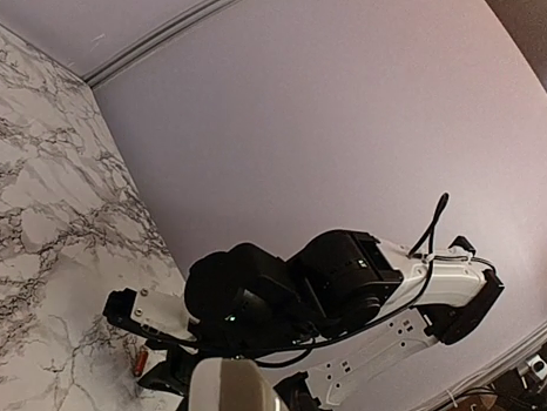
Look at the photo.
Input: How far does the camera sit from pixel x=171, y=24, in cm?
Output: The camera is 81.5 centimeters from pixel x=171, y=24.
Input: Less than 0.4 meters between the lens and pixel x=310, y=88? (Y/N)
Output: N
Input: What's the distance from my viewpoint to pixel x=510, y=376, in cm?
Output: Around 73.5 centimeters.
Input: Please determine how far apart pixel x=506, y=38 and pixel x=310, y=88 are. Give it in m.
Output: roughly 0.520 meters
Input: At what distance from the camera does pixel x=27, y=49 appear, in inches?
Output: I'd say 21.5 inches.
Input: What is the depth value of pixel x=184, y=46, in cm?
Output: 83.8 centimeters.
